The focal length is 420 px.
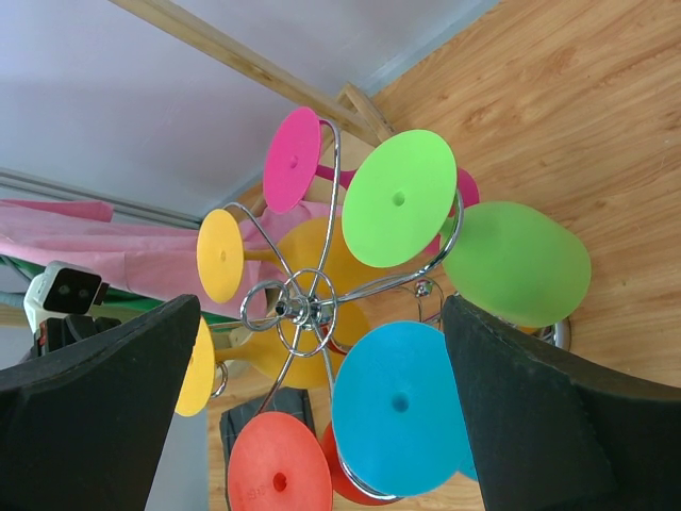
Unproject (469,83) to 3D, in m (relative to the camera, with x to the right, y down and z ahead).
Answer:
(0.191, -0.244, 0.593)

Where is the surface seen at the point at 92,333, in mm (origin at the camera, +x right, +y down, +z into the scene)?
(-207, 68, 346)

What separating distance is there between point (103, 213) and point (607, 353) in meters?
0.823

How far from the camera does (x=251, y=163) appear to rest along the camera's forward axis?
93.0 centimetres

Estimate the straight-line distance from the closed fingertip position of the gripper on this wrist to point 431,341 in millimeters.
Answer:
67

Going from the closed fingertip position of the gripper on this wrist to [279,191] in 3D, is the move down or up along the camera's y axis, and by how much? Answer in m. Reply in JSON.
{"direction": "up", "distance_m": 0.064}

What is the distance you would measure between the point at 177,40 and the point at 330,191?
33.6cm

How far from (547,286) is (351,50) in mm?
557

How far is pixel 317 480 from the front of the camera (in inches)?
8.46

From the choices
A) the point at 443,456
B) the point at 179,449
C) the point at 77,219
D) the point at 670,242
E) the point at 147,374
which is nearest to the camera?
the point at 147,374

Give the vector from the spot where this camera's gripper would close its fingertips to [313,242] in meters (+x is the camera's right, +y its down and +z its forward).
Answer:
(-0.015, -0.029, 0.218)

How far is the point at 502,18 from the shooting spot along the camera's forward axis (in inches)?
22.60

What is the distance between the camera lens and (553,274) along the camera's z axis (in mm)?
261

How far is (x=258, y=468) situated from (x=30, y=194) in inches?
35.83

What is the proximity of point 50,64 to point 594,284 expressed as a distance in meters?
0.805

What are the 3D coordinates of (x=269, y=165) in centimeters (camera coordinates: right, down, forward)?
(-5.1, -6.6, 31.6)

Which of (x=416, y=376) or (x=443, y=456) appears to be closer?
(x=443, y=456)

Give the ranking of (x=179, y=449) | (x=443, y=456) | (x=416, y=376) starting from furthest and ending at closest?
(x=179, y=449) > (x=416, y=376) > (x=443, y=456)

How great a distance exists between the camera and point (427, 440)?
0.174 m

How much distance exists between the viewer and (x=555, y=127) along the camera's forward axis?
49.7cm

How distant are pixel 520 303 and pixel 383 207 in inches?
4.74

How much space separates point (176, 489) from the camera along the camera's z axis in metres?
0.883

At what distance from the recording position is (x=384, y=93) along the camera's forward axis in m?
0.710

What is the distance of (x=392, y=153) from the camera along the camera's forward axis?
226 millimetres

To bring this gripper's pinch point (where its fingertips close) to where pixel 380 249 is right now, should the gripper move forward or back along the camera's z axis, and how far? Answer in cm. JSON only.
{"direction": "forward", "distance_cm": 6.3}

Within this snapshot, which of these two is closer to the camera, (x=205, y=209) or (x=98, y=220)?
(x=98, y=220)

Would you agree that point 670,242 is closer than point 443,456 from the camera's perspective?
No
